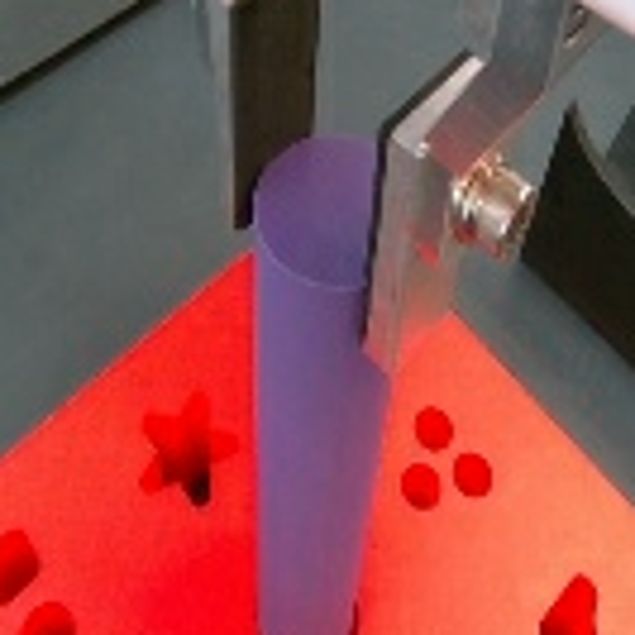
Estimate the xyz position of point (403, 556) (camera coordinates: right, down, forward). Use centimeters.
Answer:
(3.0, 6.3, 25.9)

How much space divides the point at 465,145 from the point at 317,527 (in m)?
0.099

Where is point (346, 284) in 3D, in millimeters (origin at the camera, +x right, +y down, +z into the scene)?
(5, -5, 148)

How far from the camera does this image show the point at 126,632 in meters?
0.239

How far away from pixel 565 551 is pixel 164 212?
0.769ft

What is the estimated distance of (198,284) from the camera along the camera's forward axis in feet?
1.217

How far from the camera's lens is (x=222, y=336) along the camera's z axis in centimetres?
29.7

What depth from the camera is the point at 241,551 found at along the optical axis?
10.04 inches

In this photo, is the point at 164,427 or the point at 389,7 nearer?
the point at 164,427

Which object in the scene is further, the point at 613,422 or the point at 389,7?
the point at 389,7

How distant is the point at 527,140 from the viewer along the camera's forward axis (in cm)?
43.4

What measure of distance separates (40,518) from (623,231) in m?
0.259

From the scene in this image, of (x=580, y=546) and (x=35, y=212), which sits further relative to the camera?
(x=35, y=212)

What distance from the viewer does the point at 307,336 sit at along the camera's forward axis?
15.6 cm

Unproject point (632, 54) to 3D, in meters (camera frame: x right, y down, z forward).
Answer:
(0.192, -0.120, 0.476)

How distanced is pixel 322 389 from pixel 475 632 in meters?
0.120

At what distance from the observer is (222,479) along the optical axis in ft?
0.877

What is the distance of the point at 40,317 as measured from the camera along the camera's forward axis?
0.356 meters

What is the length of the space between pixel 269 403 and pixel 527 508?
134 mm

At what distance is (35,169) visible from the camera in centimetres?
40.0

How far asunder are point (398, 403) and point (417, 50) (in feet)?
0.753

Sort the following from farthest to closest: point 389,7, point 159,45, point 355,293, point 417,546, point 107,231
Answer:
point 389,7 > point 159,45 > point 107,231 > point 417,546 > point 355,293

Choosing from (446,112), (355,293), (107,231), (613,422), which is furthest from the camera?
(107,231)
